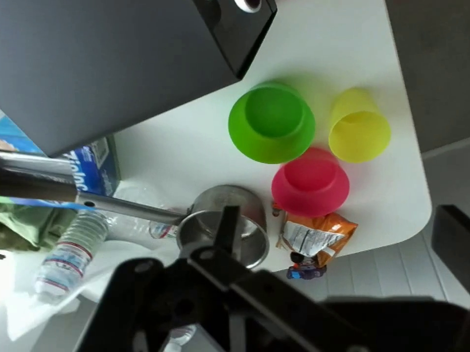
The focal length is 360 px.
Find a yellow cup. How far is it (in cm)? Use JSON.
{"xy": [360, 132], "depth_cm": 50.3}
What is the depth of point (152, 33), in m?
0.265
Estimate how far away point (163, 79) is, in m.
0.291
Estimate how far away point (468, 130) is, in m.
1.354
